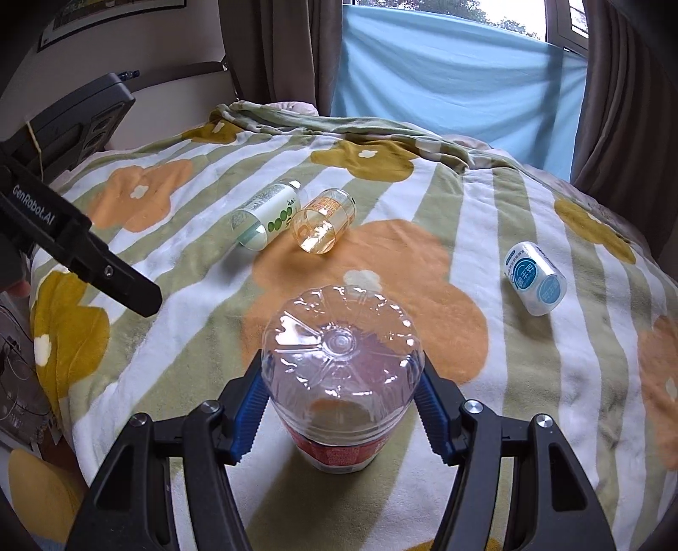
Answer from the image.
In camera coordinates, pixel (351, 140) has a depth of 0.61 m.
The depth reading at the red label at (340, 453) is 0.10 m.
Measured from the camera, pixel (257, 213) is 0.29 m away.
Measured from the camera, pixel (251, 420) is 0.08 m away.
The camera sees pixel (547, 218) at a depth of 0.34 m.
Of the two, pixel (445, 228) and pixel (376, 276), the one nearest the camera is pixel (376, 276).
